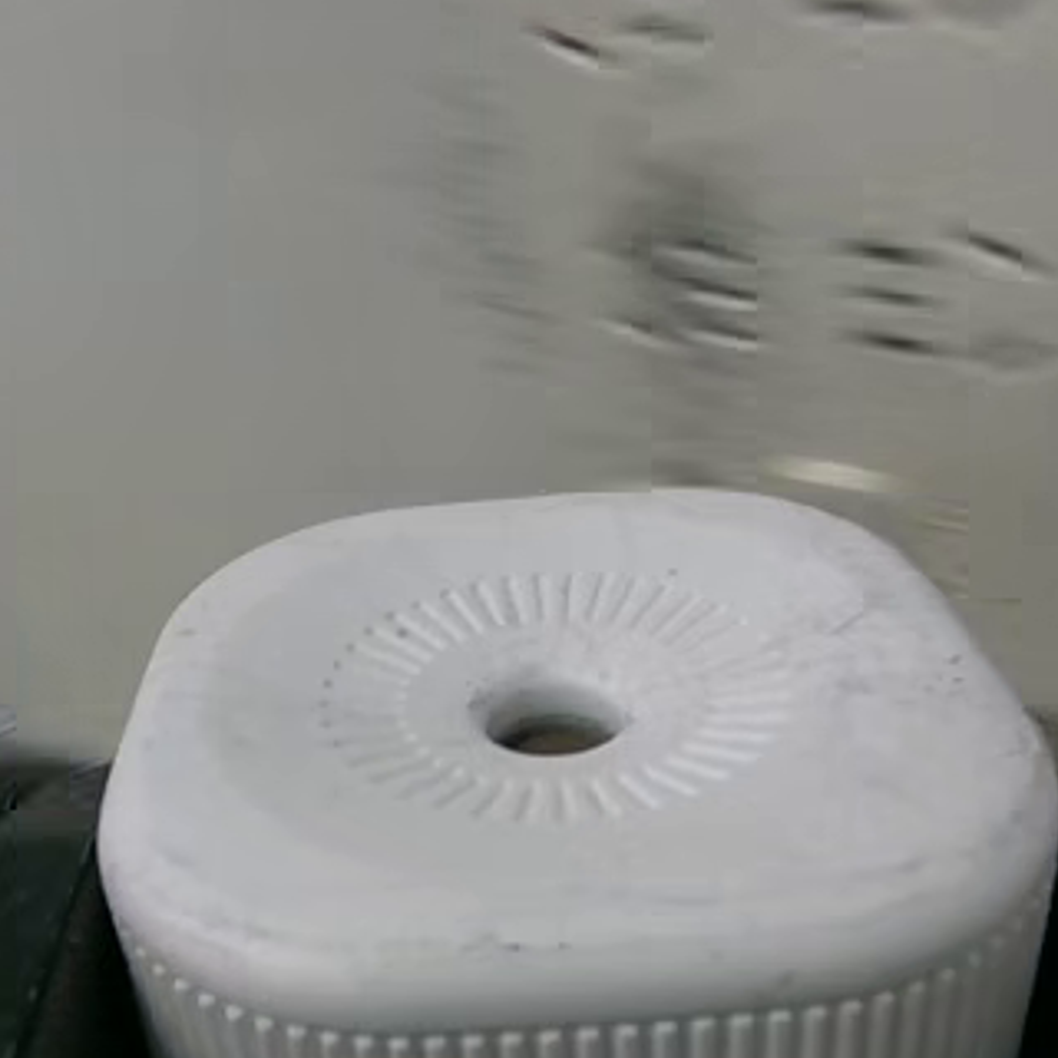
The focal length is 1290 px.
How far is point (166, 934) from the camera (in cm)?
6.6
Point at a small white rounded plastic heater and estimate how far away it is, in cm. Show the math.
Position in the image: (583, 851)
Edges: (133, 968), (1033, 968)
Apparent size = 1033 - 133 = 900 px
Real size ≈ 4.9 cm
Distance from the camera = focal length · real size / apparent size = 1290 · 4.9 / 900 = 7.0 cm
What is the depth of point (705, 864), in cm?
6.5
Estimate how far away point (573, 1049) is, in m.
0.06
